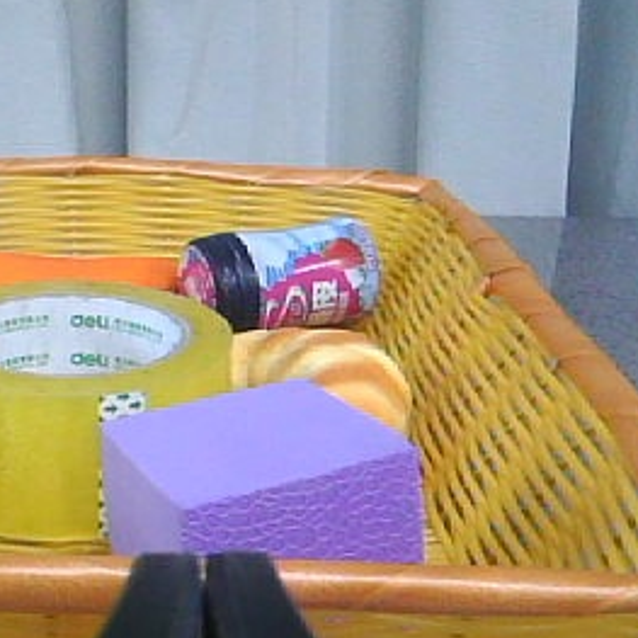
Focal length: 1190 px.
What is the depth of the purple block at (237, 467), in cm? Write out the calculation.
Physical size ≈ 7.5 cm
Endpoints: (104, 463), (421, 474)
Size in pixels = √((421 − 104)² + (474 − 463)²) = 317 px
Distance = focal length × physical size / size in pixels = 1190 × 7.5 / 317 = 28.2 cm
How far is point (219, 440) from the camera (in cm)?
27.9
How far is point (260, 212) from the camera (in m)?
0.57
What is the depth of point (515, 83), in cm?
71.4
